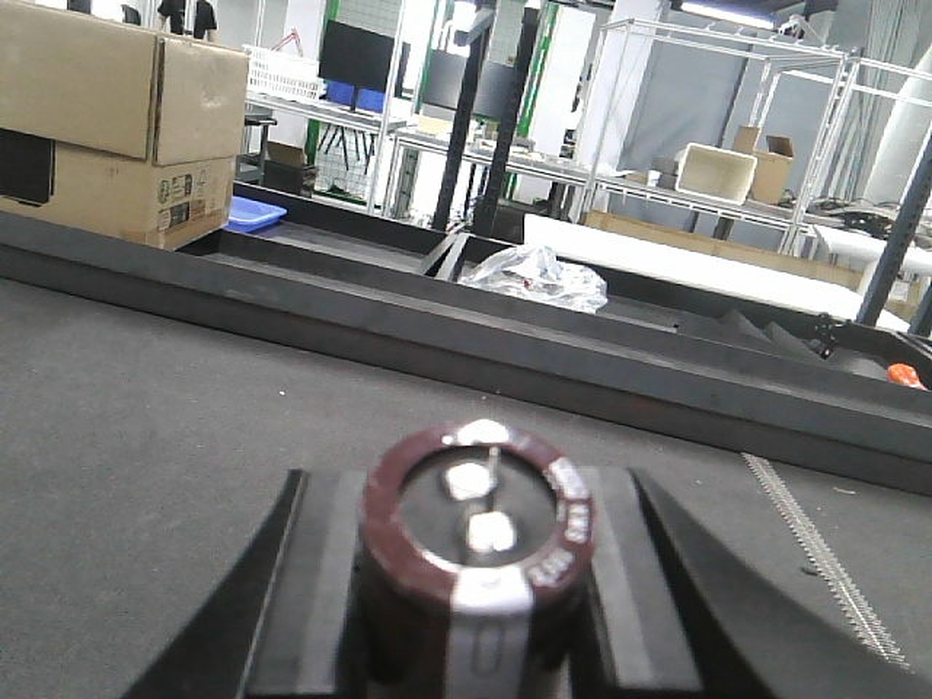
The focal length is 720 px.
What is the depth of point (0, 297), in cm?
75.5
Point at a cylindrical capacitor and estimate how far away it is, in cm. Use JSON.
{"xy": [476, 523], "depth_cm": 8.9}
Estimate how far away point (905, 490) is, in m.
0.78
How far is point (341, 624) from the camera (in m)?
0.08
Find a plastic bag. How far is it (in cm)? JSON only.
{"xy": [529, 273], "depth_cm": 148.4}
